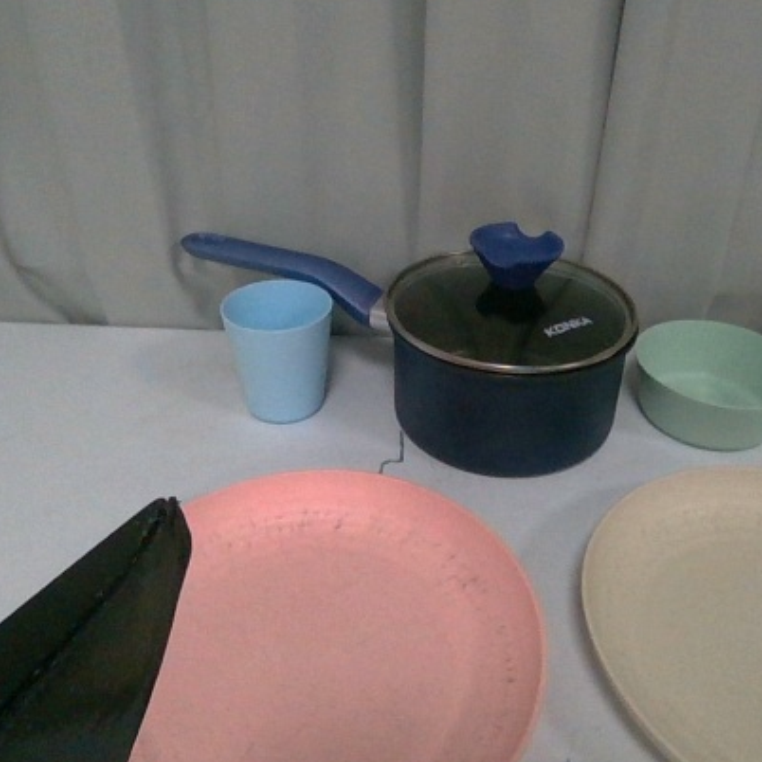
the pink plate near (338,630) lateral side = left
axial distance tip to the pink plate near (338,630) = 7.4 in
